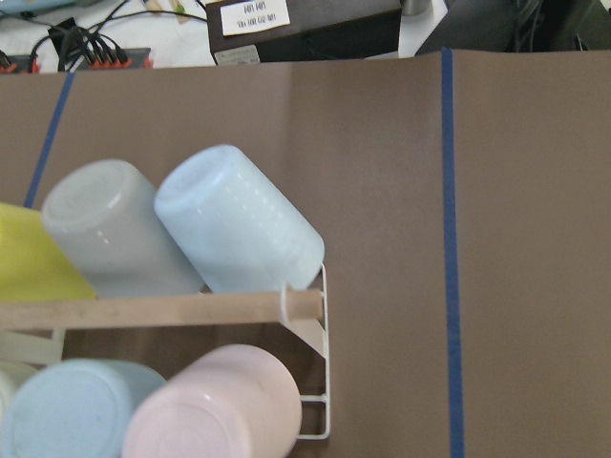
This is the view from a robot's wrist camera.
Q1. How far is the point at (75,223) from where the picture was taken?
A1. The point at (75,223) sits about 23.4 centimeters away.

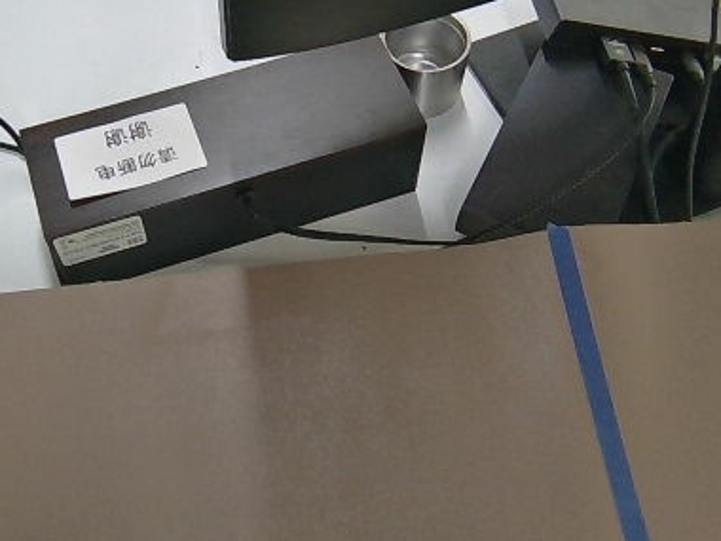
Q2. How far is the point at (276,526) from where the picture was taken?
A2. The point at (276,526) sits about 36.5 centimeters away.

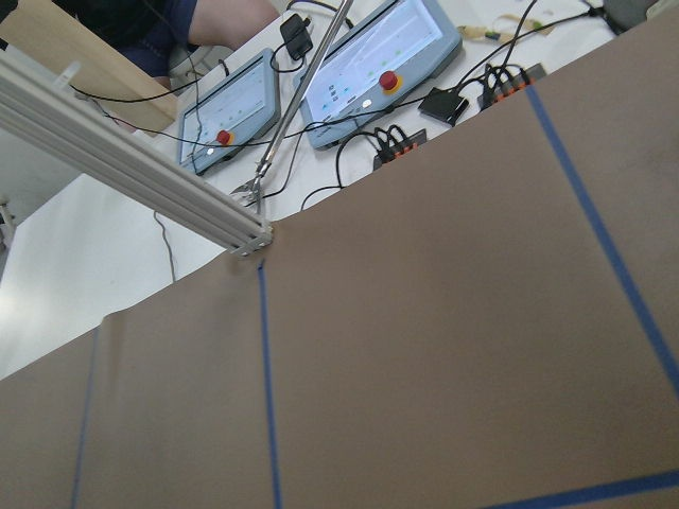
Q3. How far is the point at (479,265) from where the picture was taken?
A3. The point at (479,265) sits about 49.1 centimeters away.

